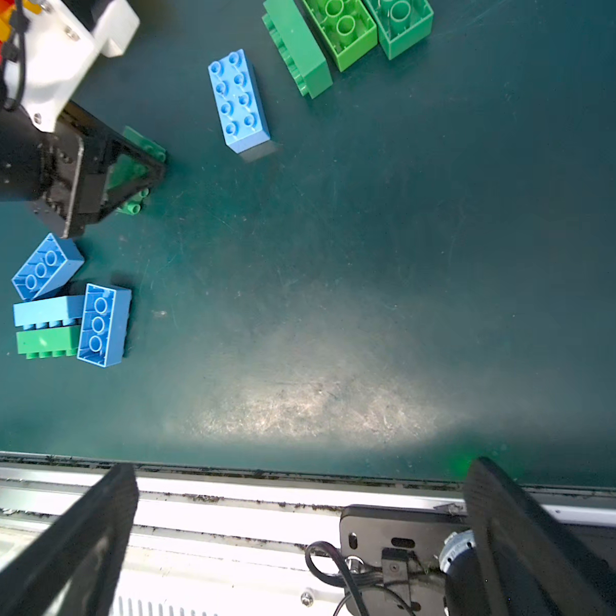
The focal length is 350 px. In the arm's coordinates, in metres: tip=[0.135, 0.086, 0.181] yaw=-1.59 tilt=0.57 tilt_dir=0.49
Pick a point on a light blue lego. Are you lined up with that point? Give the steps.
Light blue lego: pixel (233, 84)
Where the gripper would land: (351, 365)
Error right in the picture ≈ -0.086 m
Error up in the picture ≈ 0.198 m
Picture right, in the arm's axes = (cos(yaw), sin(yaw)) = (cos(-1.59), sin(-1.59)) = (-0.019, -1.000)
Picture up, in the arm's axes = (-sin(yaw), cos(yaw)) = (1.000, -0.019)
Move = error right * picture right + error up * picture up = -0.086 * (-0.019, -1.000) + 0.198 * (1.000, -0.019) = (0.200, 0.082) m
Target = tip + move = (0.135, 0.086) + (0.200, 0.082) = (0.335, 0.168) m
Length of the move = sqrt(0.200^2 + 0.082^2) = 0.216 m
Lined up (within 0.02 m)? 0.216 >= 0.02, so no
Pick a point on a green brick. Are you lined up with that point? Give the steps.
Green brick: pixel (302, 54)
Where the gripper would land: (351, 365)
Error right in the picture ≈ -0.030 m
Error up in the picture ≈ 0.203 m
Picture right, in the arm's axes = (cos(yaw), sin(yaw)) = (cos(-1.59), sin(-1.59)) = (-0.019, -1.000)
Picture up, in the arm's axes = (-sin(yaw), cos(yaw)) = (1.000, -0.019)
Move = error right * picture right + error up * picture up = -0.030 * (-0.019, -1.000) + 0.203 * (1.000, -0.019) = (0.204, 0.026) m
Target = tip + move = (0.135, 0.086) + (0.204, 0.026) = (0.339, 0.112) m
Length of the move = sqrt(0.204^2 + 0.026^2) = 0.206 m
Lined up (within 0.02 m)? 0.206 >= 0.02, so no
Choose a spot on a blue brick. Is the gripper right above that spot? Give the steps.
Blue brick: pixel (107, 300)
Where the gripper would land: (351, 365)
Error right in the picture ≈ -0.207 m
Error up in the picture ≈ 0.044 m
Picture right, in the arm's axes = (cos(yaw), sin(yaw)) = (cos(-1.59), sin(-1.59)) = (-0.019, -1.000)
Picture up, in the arm's axes = (-sin(yaw), cos(yaw)) = (1.000, -0.019)
Move = error right * picture right + error up * picture up = -0.207 * (-0.019, -1.000) + 0.044 * (1.000, -0.019) = (0.048, 0.206) m
Target = tip + move = (0.135, 0.086) + (0.048, 0.206) = (0.183, 0.292) m
Length of the move = sqrt(0.048^2 + 0.206^2) = 0.212 m
Lined up (within 0.02 m)? 0.212 >= 0.02, so no
